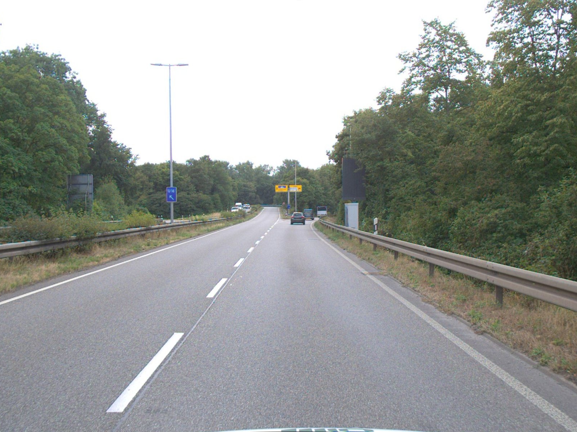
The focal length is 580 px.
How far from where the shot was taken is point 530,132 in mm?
23889

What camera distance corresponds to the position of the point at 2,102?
45620mm

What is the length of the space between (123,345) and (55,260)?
1055cm

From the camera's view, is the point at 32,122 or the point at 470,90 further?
the point at 32,122

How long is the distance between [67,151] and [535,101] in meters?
38.1

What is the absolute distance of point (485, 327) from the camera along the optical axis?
752 centimetres

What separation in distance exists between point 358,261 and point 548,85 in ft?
44.8

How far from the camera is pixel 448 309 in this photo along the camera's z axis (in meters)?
9.06

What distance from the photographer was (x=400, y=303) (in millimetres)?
9718

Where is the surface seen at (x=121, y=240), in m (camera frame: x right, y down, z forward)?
(-6.38, 0.90, 22.32)

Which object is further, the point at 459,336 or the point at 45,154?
the point at 45,154

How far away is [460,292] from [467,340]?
301 centimetres

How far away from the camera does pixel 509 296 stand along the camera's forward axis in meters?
8.95

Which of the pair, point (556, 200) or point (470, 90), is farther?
point (470, 90)

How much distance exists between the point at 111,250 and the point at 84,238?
237 cm

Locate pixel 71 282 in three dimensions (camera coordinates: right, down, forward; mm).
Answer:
(-4507, 1330, 12196)

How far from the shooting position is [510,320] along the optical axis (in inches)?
296

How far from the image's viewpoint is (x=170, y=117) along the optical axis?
36.5 meters

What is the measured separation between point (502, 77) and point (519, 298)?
22.2 m

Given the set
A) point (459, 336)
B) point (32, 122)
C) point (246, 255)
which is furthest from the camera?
point (32, 122)

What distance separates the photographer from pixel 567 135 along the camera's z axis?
80.1ft

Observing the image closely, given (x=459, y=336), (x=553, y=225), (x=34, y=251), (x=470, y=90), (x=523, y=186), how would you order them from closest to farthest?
(x=459, y=336) < (x=34, y=251) < (x=553, y=225) < (x=523, y=186) < (x=470, y=90)

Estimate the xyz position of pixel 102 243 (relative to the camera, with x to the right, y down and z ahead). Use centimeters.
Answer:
(-653, 92, 2052)
